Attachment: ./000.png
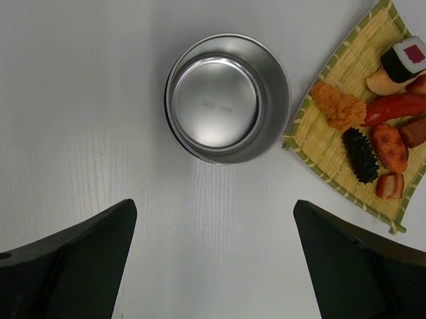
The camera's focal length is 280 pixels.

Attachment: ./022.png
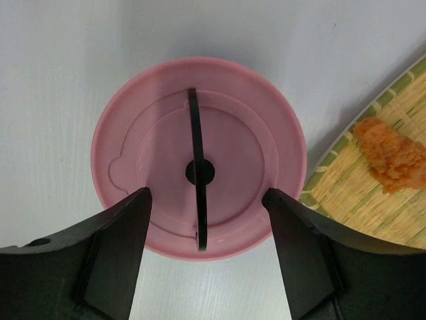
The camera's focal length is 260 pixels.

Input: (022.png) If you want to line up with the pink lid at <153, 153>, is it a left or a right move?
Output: Left
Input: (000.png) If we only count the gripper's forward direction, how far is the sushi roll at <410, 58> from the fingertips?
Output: About 8.6 inches
